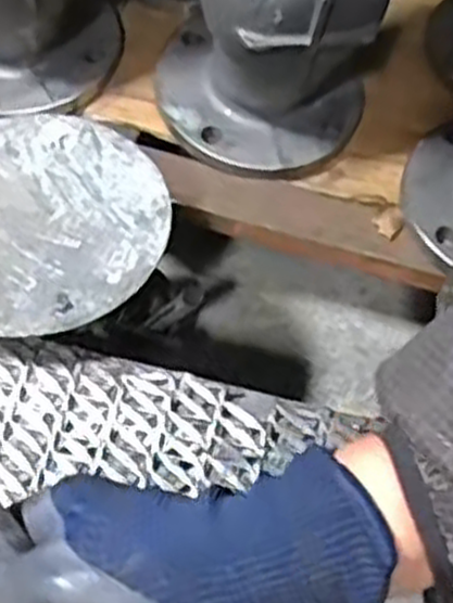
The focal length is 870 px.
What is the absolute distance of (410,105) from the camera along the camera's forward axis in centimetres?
74.1

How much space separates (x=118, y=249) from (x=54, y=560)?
0.875 ft

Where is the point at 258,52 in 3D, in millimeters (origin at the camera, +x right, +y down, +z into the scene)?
(21, -168, 576)

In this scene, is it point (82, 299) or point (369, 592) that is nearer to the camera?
point (369, 592)

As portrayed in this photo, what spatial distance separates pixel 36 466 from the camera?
0.515 meters

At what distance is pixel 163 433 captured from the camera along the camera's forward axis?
0.522m

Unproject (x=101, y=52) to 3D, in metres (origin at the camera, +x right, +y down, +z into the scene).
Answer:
(-0.106, -0.212, 0.730)

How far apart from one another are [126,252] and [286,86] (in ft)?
0.601

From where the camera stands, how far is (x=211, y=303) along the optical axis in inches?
31.36

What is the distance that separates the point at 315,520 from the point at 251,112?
0.467m

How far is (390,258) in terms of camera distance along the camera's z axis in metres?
0.674

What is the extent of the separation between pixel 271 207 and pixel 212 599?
1.388 feet

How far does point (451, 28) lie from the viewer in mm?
790

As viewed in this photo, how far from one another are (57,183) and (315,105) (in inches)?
10.39

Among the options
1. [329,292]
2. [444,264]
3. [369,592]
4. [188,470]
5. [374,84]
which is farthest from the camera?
[329,292]

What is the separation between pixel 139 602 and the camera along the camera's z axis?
28.8 cm

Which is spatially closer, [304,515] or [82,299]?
[304,515]

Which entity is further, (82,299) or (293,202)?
(293,202)

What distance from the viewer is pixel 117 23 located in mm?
758

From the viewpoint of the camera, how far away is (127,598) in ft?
0.946

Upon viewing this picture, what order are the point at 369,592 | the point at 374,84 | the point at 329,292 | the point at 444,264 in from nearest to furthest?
the point at 369,592 → the point at 444,264 → the point at 374,84 → the point at 329,292

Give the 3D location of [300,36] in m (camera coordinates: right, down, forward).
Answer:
(0.049, -0.175, 0.562)

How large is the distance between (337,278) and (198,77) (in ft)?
0.784
